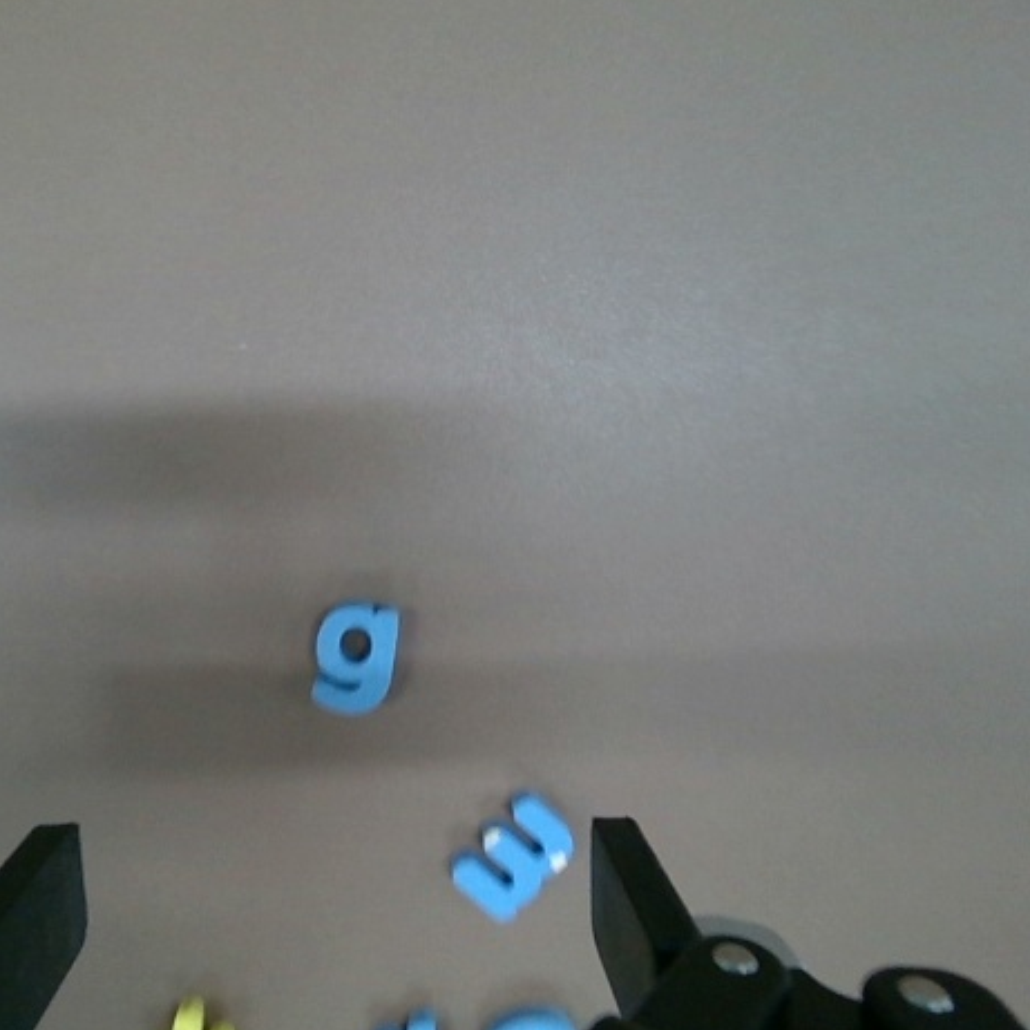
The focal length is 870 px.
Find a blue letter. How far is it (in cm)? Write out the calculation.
Location: (351, 687)
Edges: (347, 712), (361, 604)
Apparent span = sqrt((361 - 347)^2 + (712 - 604)^2) = 109 px
Actual span: about 3.3 cm
Depth = focal length * actual span / apparent span = 870 * 3.3 / 109 = 26.3 cm
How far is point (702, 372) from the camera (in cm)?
25.1
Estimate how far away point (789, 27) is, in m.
0.238
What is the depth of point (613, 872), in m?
0.131
